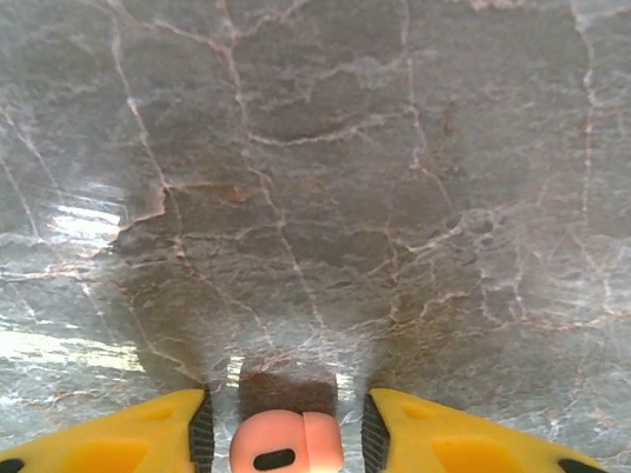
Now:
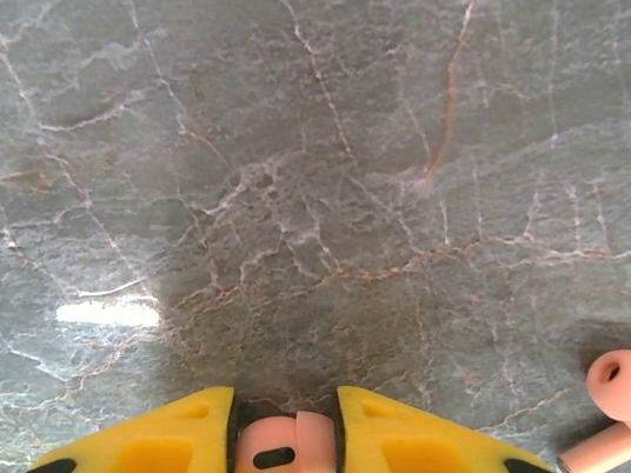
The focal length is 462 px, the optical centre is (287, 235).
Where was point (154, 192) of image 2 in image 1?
[360, 222]
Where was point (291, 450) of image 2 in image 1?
moved
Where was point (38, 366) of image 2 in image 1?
[177, 367]
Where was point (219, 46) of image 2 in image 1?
[492, 80]
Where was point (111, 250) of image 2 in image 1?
[292, 272]
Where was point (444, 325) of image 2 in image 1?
[602, 375]
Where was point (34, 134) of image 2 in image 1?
[240, 144]
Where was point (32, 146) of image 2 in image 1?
[233, 156]
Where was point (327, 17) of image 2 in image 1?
[629, 67]
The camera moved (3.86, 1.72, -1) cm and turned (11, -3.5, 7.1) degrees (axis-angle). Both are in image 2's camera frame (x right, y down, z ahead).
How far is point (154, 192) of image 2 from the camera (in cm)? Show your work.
Match in image 1: (360, 222)
Lens distortion: small
With the camera's turn undone = (360, 222) rotated by (-11, 3.5, -7.1) degrees = (394, 301)
Disparity in x = 394 - 154 = 240 px
Pixels from centre = 394 - 287 = 107 px
Depth = (focal length × move right - pixels from centre × move ahead) / disparity = (462 × 3.86 - 107 × (-1)) / 240 = (1783.32 - (-107)) / 240 = 1890.32 / 240 = 7.9 cm
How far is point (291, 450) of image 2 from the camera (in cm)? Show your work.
Match in image 1: it moved, so can't triangulate
Depth by eye ≈ 8.9 cm
